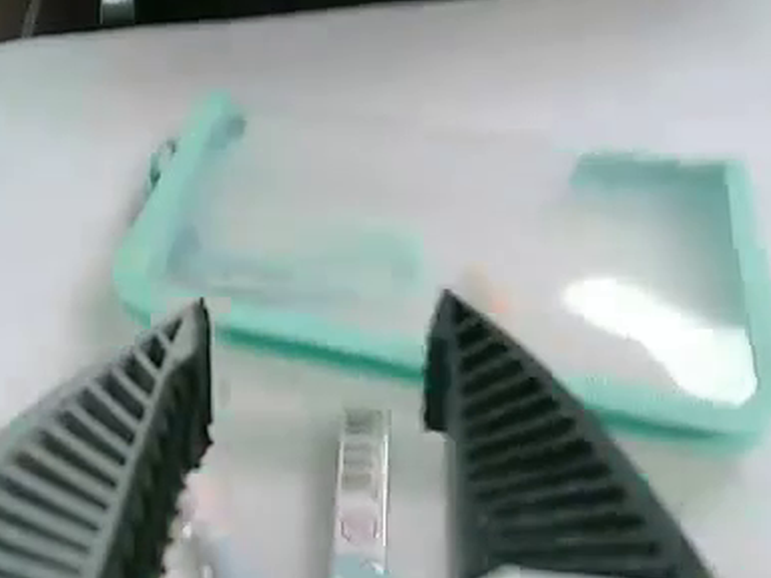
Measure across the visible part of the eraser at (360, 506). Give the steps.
Real span: about 1.5 cm
Edges: (335, 506), (389, 506)
Span in pixels = 389 - 335 = 54 px
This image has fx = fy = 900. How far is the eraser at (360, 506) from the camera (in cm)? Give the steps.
Depth = focal length * real span / span in pixels = 900 * 1.5 / 54 = 25.0 cm
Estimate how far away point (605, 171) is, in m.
0.336
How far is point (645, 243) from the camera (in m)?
0.313
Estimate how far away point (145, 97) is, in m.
0.416
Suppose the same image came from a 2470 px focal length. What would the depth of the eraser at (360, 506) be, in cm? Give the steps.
Depth = focal length * real span / span in pixels = 2470 * 1.5 / 54 = 68.6 cm
